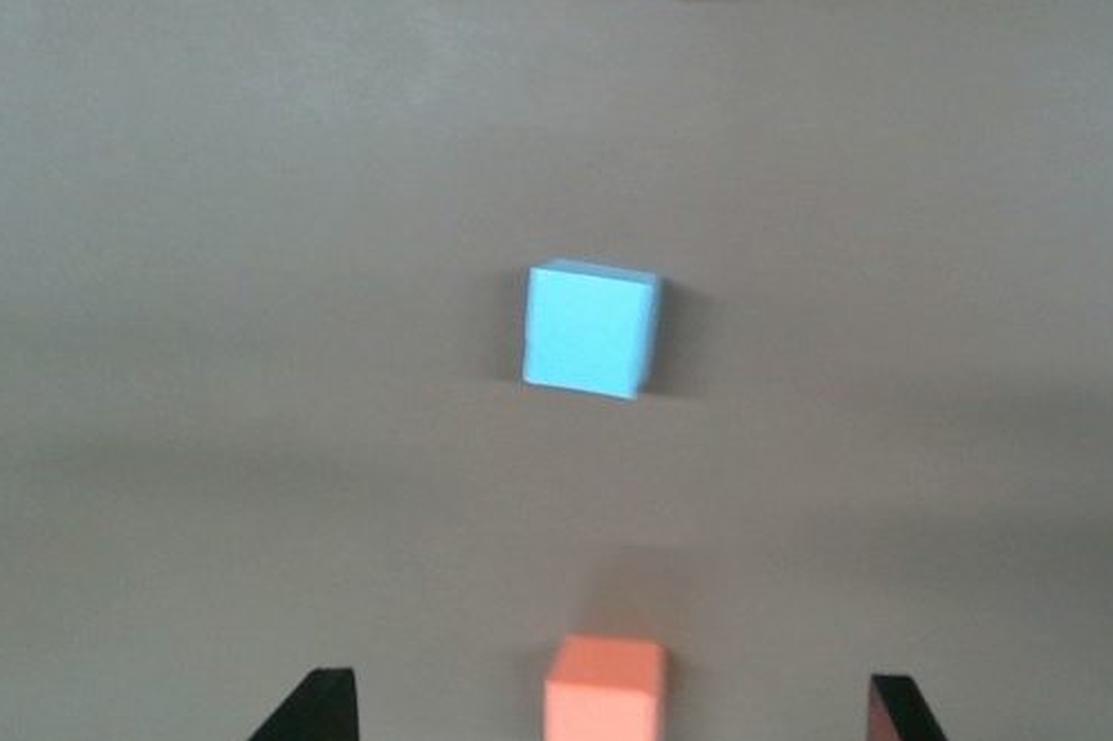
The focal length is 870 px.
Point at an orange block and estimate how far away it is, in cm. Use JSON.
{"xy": [606, 679], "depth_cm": 51.3}
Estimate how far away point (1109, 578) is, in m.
0.52
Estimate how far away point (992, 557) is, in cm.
52.2
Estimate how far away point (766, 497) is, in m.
0.53
